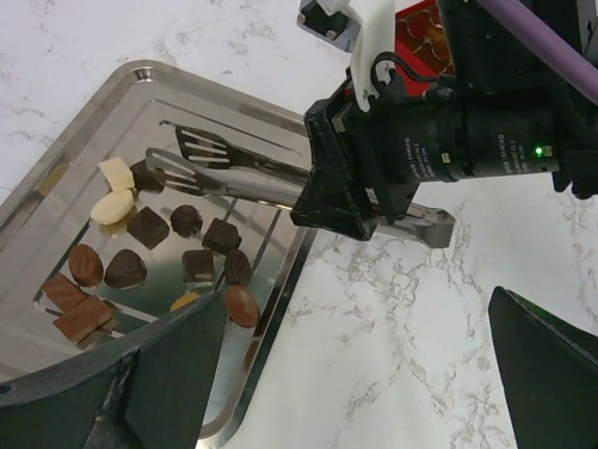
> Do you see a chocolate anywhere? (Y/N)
Y
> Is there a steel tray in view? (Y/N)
Y
